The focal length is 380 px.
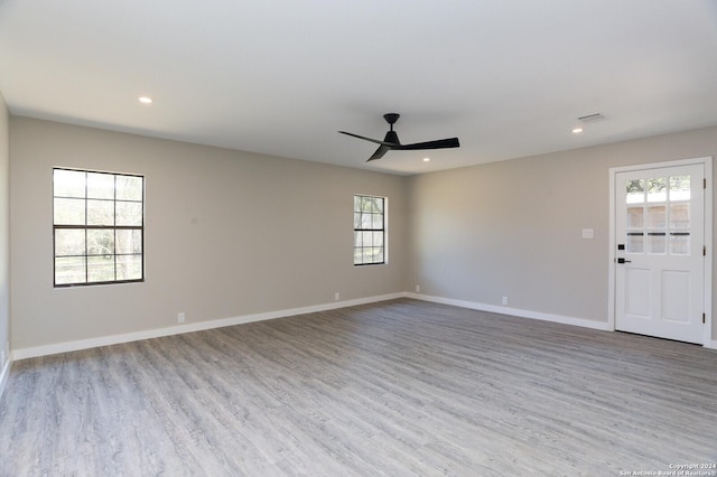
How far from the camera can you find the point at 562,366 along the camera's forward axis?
3770mm

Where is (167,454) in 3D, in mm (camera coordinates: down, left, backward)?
(1274, 1128, -2264)

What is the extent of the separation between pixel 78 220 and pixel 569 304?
21.3 feet

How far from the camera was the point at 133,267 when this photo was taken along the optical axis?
15.6ft

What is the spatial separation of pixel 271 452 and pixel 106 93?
3.24m

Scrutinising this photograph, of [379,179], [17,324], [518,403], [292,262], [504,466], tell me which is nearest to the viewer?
[504,466]

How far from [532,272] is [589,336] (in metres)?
1.32

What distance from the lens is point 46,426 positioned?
2594 mm

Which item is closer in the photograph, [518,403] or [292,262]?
[518,403]

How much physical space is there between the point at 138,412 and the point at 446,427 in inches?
86.9

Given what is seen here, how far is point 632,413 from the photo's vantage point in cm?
276

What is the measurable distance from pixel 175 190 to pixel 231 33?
3.16 m

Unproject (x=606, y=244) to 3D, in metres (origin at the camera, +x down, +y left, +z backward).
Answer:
(0.08, -3.38, -5.22)

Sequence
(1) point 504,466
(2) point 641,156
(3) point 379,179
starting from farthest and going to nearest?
(3) point 379,179
(2) point 641,156
(1) point 504,466

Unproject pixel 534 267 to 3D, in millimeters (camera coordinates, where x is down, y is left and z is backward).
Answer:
(443, -2738, -5945)

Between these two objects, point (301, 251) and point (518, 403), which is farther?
point (301, 251)

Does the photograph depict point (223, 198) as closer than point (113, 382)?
No

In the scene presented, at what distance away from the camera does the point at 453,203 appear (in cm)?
699

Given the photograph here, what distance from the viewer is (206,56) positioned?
267 centimetres

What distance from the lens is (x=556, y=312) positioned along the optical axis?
5715 millimetres

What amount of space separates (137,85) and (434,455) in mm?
3542

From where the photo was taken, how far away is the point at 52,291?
4.18 metres

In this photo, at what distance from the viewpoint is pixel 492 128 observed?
4410 mm
